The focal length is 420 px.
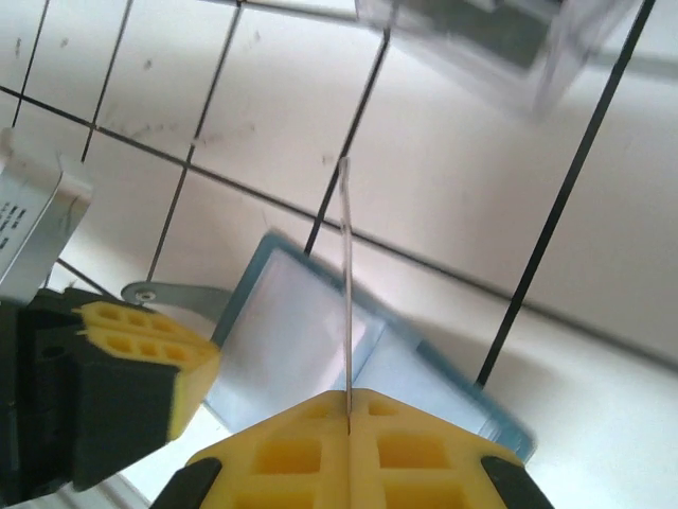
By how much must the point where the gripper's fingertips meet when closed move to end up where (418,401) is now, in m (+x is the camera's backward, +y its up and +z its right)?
(-0.087, -0.027, 0.033)

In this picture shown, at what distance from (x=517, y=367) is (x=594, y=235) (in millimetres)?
59

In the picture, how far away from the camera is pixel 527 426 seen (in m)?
0.165

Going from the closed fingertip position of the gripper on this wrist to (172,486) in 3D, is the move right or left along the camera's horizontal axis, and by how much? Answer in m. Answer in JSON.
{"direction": "left", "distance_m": 0.025}

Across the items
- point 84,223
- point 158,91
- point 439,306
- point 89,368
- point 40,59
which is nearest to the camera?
point 89,368

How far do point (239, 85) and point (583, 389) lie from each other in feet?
0.743

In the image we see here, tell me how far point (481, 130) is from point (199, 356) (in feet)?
0.514

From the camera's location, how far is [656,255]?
150 mm

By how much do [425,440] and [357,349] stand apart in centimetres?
12.3

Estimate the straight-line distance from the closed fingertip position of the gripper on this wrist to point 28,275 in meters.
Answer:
0.098

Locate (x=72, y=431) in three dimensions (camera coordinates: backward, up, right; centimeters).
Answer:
(-14.7, -6.1, -9.4)

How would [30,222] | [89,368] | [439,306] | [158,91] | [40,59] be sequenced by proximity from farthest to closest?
[40,59], [158,91], [439,306], [89,368], [30,222]

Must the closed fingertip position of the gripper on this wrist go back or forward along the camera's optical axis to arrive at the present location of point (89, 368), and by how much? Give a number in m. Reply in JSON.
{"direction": "forward", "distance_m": 0.046}

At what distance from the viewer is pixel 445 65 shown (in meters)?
0.187

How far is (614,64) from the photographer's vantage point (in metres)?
0.159

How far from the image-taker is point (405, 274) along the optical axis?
191 mm

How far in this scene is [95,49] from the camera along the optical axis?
0.978 feet

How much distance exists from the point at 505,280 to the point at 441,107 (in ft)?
0.268

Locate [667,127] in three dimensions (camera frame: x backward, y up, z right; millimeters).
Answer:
(-151, 48, 120)

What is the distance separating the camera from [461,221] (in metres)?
0.181

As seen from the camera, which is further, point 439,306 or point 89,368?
point 439,306

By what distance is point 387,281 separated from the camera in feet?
0.638

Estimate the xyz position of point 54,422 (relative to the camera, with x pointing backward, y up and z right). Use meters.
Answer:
(-0.145, -0.057, -0.099)

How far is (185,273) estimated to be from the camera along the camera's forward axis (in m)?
0.249

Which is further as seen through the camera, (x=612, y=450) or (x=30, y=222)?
(x=612, y=450)

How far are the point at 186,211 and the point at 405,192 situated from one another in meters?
0.135

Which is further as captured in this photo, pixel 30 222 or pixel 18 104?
pixel 18 104
